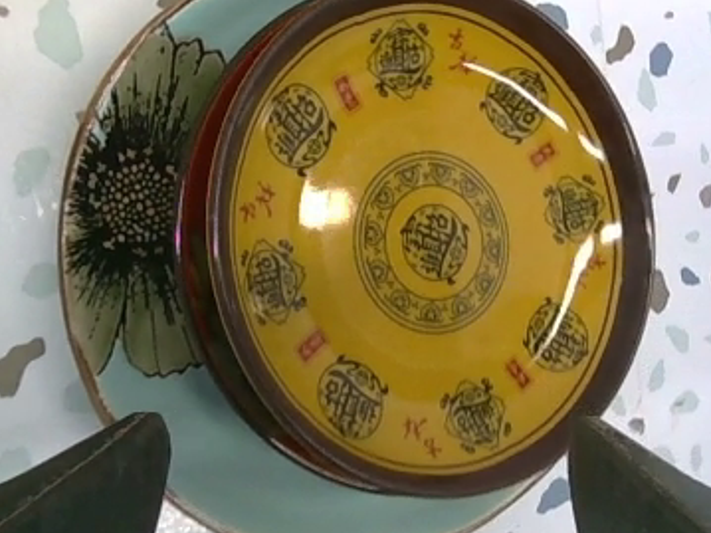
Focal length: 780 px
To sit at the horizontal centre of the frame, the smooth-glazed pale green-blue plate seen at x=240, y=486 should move right.
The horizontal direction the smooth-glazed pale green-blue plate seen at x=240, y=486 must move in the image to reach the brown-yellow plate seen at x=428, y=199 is right.
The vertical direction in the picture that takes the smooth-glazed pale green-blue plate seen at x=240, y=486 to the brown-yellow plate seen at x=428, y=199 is up.
